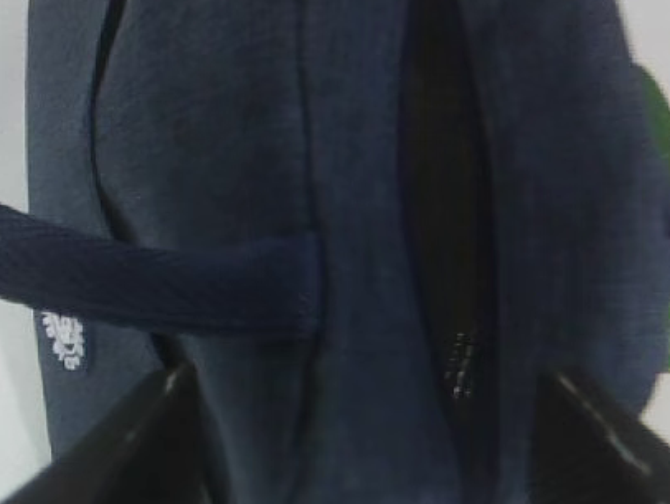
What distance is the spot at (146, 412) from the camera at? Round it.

4 in.

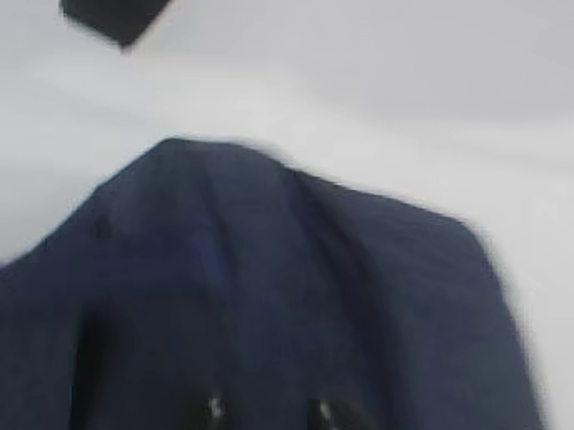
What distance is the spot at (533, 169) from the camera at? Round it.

18 in.

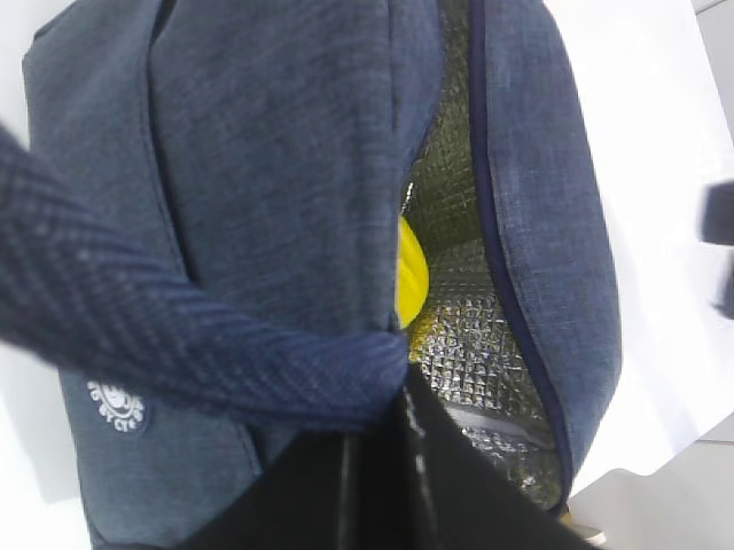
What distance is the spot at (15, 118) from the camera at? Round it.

9 in.

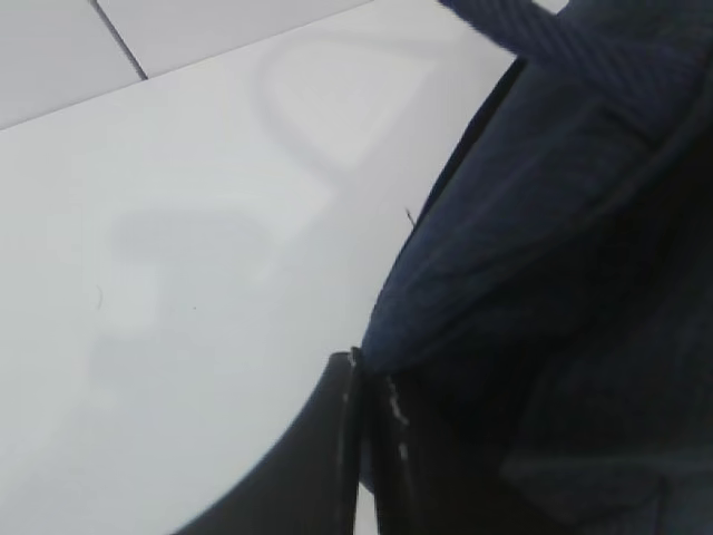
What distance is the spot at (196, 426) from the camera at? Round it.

13 in.

